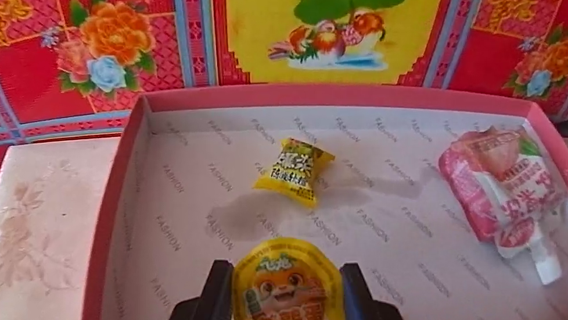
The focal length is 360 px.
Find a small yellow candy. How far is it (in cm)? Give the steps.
Position in the image: (292, 175)
Opposite edges: (285, 195), (305, 142)
Apparent size = sqrt((305 - 285)**2 + (195 - 142)**2) = 57 px
True size ~ 3.0 cm
Depth = focal length * true size / apparent size = 360 * 3.0 / 57 = 18.9 cm
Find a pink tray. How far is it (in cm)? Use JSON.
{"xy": [179, 206], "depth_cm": 18.3}
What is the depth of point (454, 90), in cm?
21.3
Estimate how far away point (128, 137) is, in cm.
17.8
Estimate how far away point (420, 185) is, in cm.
20.1
